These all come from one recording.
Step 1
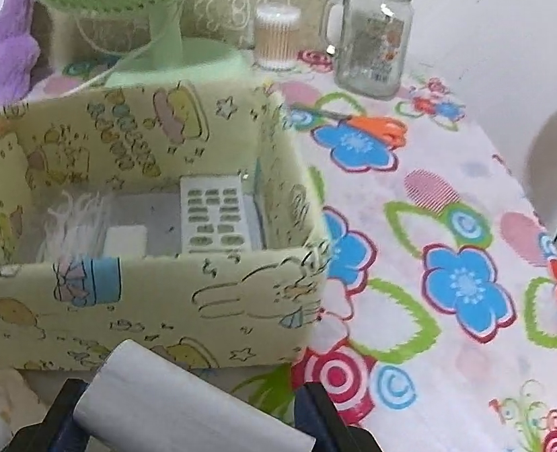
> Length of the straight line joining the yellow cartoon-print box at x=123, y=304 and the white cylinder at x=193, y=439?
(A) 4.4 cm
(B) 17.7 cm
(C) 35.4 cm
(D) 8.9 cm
D
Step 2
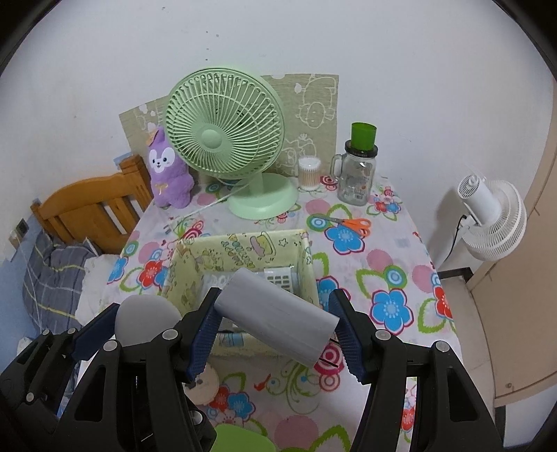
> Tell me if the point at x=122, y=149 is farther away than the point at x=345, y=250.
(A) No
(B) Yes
B
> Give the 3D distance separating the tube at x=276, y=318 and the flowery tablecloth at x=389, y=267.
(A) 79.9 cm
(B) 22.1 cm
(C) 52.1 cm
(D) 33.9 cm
D
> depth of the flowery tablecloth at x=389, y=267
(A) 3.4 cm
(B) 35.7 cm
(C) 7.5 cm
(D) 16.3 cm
B
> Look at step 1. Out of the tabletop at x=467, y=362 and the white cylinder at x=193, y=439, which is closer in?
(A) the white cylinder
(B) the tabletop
A
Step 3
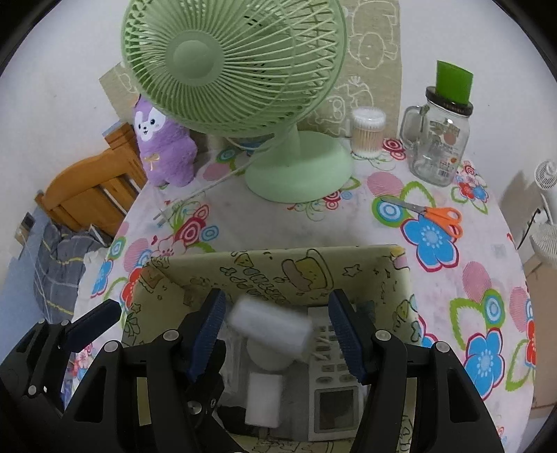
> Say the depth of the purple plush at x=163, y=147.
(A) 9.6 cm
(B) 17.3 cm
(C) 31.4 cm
C
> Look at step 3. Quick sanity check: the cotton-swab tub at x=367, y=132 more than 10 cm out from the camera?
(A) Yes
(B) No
A
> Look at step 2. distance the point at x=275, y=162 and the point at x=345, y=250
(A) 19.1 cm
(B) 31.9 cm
B
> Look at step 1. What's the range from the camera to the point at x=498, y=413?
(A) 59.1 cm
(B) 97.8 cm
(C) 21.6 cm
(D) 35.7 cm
C
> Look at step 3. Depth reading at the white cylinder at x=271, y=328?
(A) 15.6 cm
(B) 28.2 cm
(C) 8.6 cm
A
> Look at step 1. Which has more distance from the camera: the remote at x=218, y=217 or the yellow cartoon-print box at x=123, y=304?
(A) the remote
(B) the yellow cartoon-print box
A
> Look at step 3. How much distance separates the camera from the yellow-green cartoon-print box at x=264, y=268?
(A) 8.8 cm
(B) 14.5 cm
B
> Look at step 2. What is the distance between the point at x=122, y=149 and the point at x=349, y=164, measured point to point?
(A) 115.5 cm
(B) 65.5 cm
B
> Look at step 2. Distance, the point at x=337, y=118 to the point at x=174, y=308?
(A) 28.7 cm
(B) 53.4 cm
B
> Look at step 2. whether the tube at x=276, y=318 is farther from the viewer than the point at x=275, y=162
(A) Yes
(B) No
B
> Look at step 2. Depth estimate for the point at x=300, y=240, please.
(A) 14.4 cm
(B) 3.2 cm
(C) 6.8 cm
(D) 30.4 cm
D
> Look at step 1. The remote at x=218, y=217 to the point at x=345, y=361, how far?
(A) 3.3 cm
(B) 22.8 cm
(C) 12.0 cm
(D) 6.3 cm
C
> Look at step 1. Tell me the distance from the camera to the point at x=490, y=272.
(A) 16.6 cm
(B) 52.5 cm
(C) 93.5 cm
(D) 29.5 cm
D
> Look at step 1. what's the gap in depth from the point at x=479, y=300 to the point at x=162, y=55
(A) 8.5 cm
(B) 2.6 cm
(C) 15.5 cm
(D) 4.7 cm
C
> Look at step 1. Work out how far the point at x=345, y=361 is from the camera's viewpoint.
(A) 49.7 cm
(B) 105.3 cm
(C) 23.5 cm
C
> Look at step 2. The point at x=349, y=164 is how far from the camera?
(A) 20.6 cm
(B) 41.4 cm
B
